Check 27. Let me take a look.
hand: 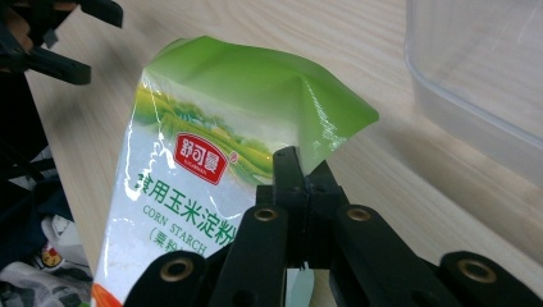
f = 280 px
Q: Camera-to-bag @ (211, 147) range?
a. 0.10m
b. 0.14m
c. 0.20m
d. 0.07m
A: b. 0.14m
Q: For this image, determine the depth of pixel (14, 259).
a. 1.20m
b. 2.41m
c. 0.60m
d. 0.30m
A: d. 0.30m
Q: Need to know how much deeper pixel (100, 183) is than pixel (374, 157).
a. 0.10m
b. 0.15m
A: a. 0.10m
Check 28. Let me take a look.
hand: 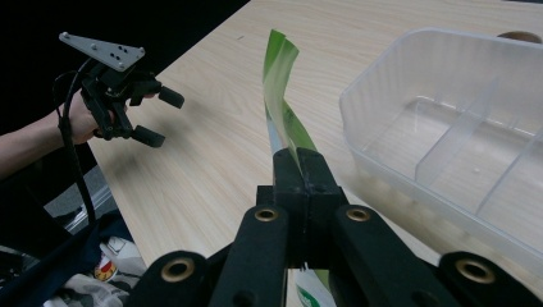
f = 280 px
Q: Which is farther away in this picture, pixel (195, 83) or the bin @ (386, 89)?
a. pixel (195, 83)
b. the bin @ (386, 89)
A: a. pixel (195, 83)
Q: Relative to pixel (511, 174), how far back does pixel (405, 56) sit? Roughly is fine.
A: 0.04m
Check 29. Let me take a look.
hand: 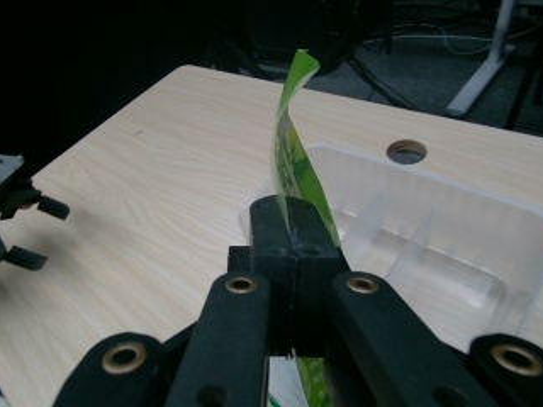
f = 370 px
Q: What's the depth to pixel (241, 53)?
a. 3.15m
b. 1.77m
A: b. 1.77m
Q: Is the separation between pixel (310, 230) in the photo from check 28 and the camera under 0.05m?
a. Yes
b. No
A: b. No
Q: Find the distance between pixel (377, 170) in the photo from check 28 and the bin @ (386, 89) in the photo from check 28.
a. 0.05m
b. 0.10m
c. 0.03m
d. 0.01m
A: b. 0.10m
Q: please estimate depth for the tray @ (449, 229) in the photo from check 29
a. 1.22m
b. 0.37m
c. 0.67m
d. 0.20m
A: b. 0.37m
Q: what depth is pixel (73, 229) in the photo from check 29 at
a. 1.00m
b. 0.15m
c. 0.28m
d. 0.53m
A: d. 0.53m
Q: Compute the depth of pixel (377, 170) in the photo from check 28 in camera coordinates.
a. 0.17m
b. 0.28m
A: b. 0.28m
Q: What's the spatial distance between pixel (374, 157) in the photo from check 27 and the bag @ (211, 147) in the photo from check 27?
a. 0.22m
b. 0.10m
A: b. 0.10m
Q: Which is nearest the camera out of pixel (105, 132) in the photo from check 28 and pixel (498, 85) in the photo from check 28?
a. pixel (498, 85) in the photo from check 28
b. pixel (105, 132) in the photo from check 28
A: a. pixel (498, 85) in the photo from check 28
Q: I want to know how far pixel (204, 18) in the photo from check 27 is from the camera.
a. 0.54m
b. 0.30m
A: b. 0.30m
